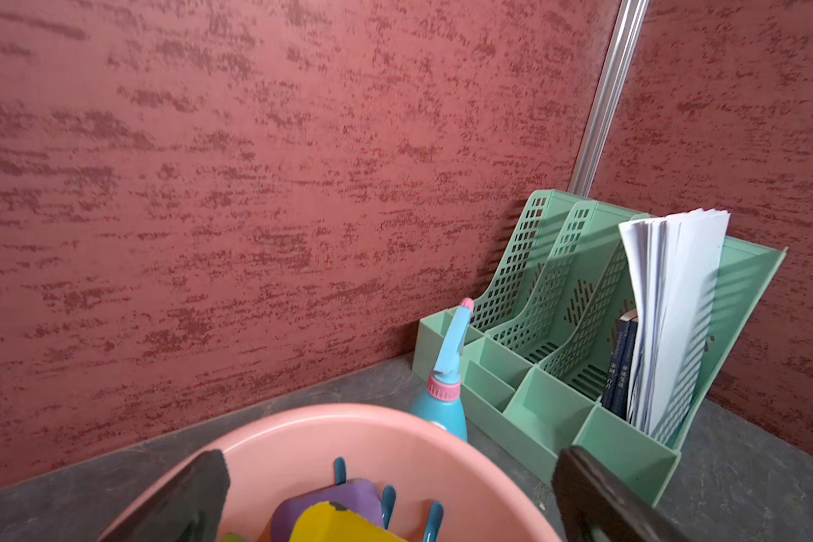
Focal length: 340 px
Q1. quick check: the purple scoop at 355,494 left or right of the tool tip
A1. left

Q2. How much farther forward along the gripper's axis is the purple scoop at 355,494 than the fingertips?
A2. ~7 centimeters

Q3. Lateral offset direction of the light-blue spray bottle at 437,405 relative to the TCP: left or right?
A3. right

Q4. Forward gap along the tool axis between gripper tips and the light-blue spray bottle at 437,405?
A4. ~16 centimeters

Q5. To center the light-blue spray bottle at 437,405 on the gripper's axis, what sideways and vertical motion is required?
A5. right 4 centimeters; down 16 centimeters

